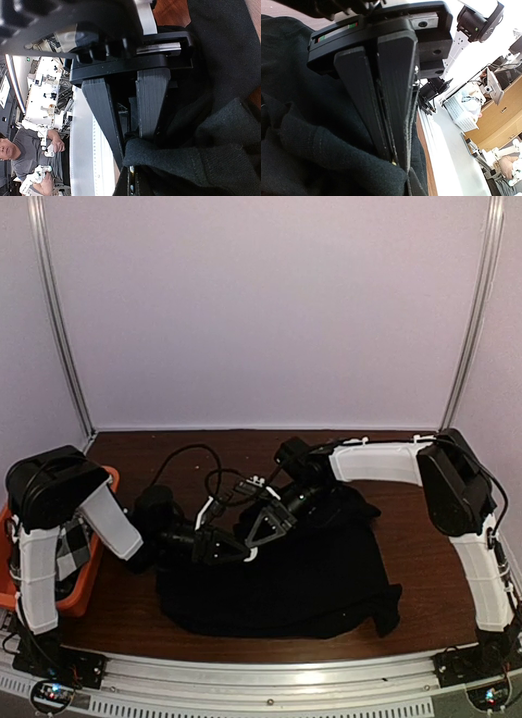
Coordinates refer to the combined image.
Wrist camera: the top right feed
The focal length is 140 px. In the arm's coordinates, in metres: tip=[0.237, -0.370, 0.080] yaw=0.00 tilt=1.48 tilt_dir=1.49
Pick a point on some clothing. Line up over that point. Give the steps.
Clothing: pixel (310, 155)
Spot straight below the gripper: (350, 194)
Error right in the picture ≈ -0.060 m
Error up in the picture ≈ -0.020 m, ignoring height (the point only appears above the landing spot because of the viewpoint)
Picture right, in the arm's axes = (cos(yaw), sin(yaw)) = (cos(0.00), sin(0.00)) = (1.000, 0.000)
Picture up, in the arm's axes = (-sin(yaw), cos(yaw)) = (0.000, 1.000)
Move = error right × picture right + error up × picture up = -0.060 × (1.000, 0.000) + (-0.020) × (0.000, 1.000) = (-0.060, -0.020) m
Target = tip + move = (0.237, -0.370) + (-0.060, -0.020) = (0.177, -0.390) m
Distance to move = √((-0.060)² + (-0.020)²) = 0.063 m
Already lined up (within 0.02 m)? 0.063 ≥ 0.02, so no
